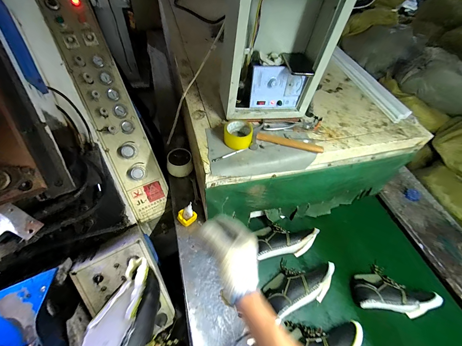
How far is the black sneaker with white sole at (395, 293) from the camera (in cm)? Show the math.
Edge pixels: (352, 275), (429, 311)
True size ≈ 32.4 cm
Size in the image = √((429 − 352)² + (311 − 275)²) = 85 px
Focal length ≈ 220 px
Distance = focal length × true size ÷ size in the image = 220 × 32.4 ÷ 85 = 83.9 cm
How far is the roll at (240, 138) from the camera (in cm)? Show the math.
Edge pixels: (237, 120), (237, 150)
True size ≈ 9.9 cm
Size in the image = 150 − 120 = 30 px
Distance = focal length × true size ÷ size in the image = 220 × 9.9 ÷ 30 = 72.6 cm
